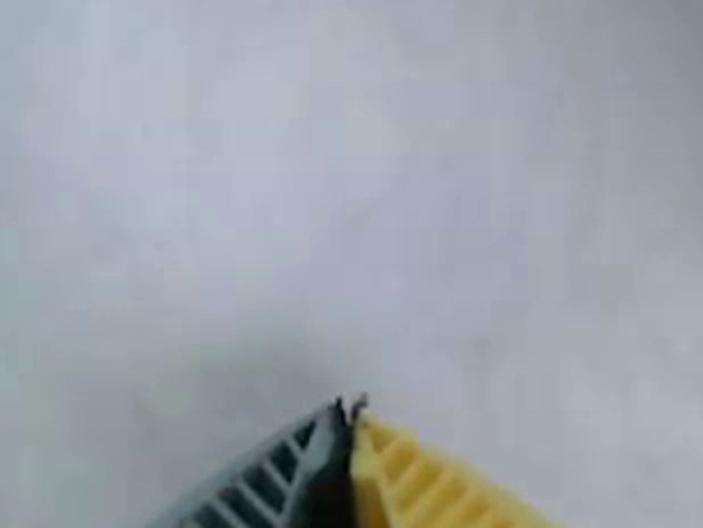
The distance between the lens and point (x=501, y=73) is 0.15 m.
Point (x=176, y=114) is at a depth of 0.15 m.
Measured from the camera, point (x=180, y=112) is 0.15 m away.
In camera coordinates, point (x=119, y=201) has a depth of 0.15 m.
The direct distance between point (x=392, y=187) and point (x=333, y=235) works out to 0.01 m.
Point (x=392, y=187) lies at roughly 0.15 m from the camera.
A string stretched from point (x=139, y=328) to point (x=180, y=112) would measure 0.03 m.
